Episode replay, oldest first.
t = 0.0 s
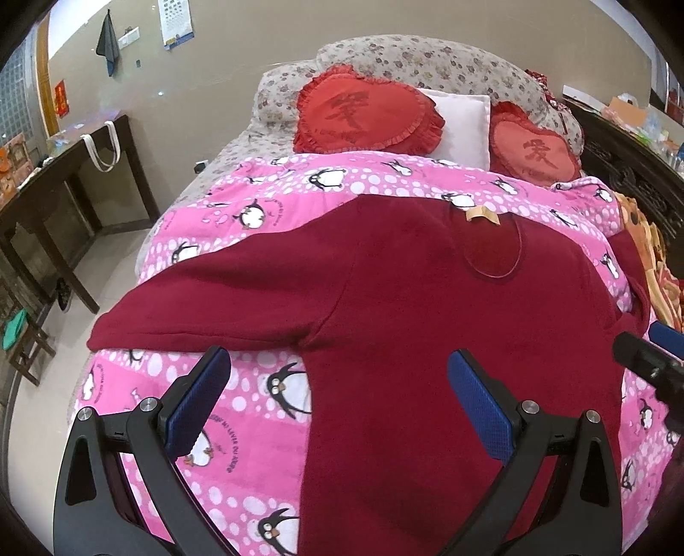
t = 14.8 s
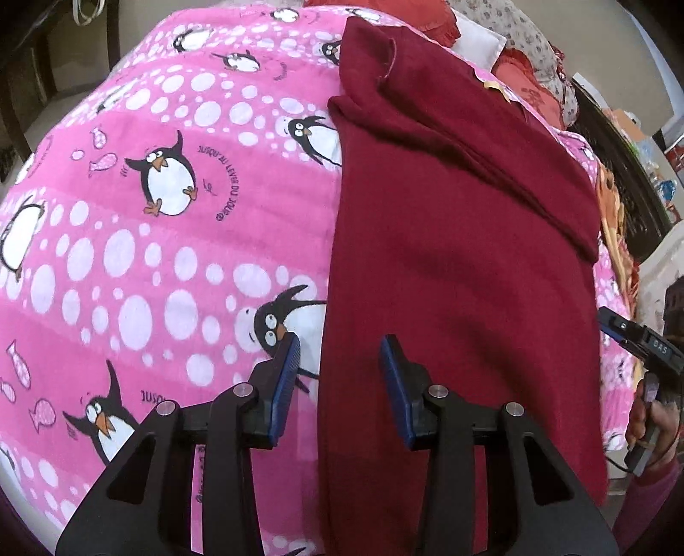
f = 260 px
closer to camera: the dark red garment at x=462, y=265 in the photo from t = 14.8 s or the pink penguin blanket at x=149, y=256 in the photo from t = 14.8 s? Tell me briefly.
The pink penguin blanket is nearer the lens.
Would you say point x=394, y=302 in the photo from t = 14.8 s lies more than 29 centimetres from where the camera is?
No
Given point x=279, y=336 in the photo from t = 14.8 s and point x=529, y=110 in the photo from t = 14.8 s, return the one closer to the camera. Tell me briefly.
Point x=279, y=336 in the photo from t = 14.8 s, I think.
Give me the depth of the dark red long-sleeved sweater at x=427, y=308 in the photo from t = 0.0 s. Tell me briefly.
It's roughly 24.6 centimetres from the lens.
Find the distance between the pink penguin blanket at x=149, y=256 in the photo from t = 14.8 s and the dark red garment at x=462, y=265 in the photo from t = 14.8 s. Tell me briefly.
About 18.0 centimetres apart.
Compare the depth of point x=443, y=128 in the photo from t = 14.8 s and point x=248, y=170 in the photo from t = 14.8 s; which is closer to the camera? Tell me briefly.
Point x=248, y=170 in the photo from t = 14.8 s sits closer.
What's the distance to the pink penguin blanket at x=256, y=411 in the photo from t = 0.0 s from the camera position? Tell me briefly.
Close to 20.3 centimetres.
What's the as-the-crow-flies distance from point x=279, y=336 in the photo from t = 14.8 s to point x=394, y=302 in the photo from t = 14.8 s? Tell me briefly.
I'd say 6.3 centimetres.
